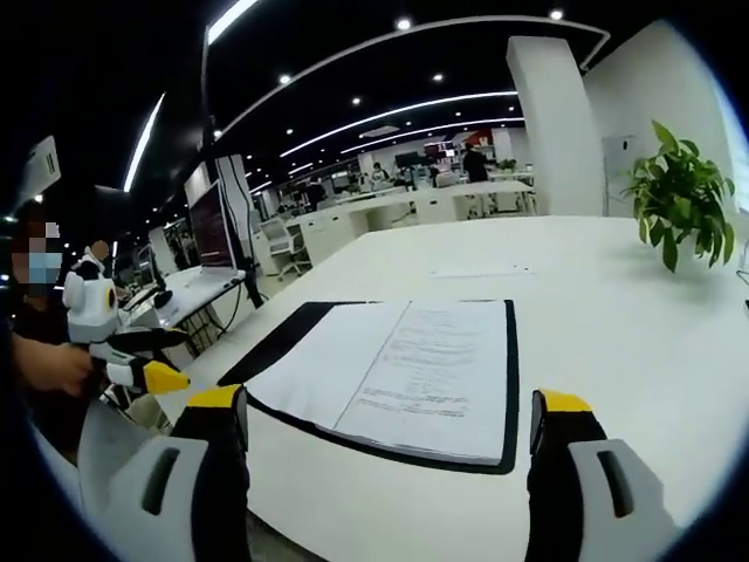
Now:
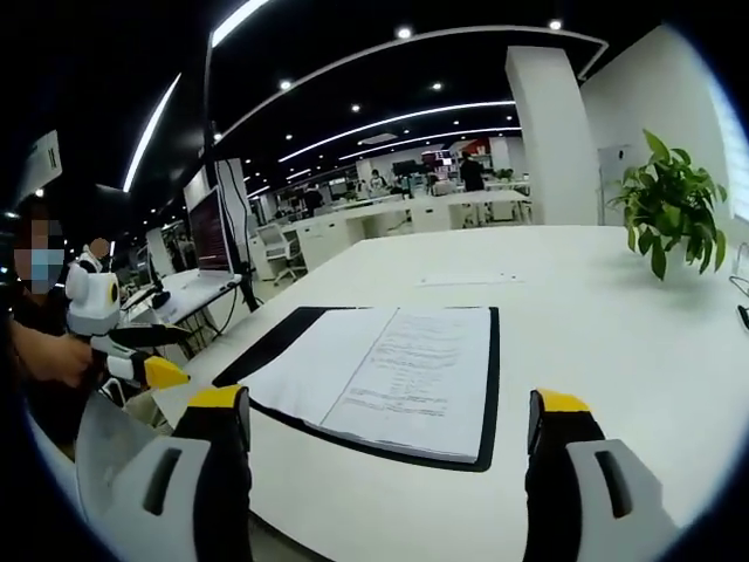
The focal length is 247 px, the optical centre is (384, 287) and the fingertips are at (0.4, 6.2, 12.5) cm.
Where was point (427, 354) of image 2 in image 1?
[444, 350]
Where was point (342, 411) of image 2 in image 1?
[356, 413]
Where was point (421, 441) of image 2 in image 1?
[441, 444]
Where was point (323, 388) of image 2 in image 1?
[334, 388]
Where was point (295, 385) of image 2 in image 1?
[305, 386]
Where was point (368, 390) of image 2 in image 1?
[381, 390]
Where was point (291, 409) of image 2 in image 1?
[302, 411]
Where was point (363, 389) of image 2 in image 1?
[377, 389]
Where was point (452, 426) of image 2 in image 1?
[473, 427]
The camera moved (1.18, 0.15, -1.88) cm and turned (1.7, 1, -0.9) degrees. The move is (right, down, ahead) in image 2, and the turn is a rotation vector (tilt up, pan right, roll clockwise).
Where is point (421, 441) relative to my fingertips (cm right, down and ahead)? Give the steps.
In image 1: (441, 444)
Lens distortion: too large to triangulate
Depth ≈ 21.6 cm
Right of the camera ≈ 3.8 cm
Down from the camera ≈ 15.8 cm
From the fingertips = (right, down, depth) - fingertips = (3.8, 15.8, 21.6) - (0.4, 6.2, 12.5) = (3.4, 9.6, 9.1) cm
Would the fingertips close on that exact spot? no
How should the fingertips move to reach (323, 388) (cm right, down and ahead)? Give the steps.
In image 1: (334, 388)
Lens distortion: small
With the camera's turn undone = (334, 388) rotated by (-1.7, -1, 0.9) degrees = (327, 396)
Disparity in y = 396 - 388 = 8 px, too small to triangulate
Depth ≈ 32.3 cm
Right of the camera ≈ -8.6 cm
Down from the camera ≈ 14.3 cm
From the fingertips = (right, down, depth) - fingertips = (-8.6, 14.3, 32.3) - (0.4, 6.2, 12.5) = (-9.0, 8.1, 19.8) cm
Would the fingertips close on that exact spot? no
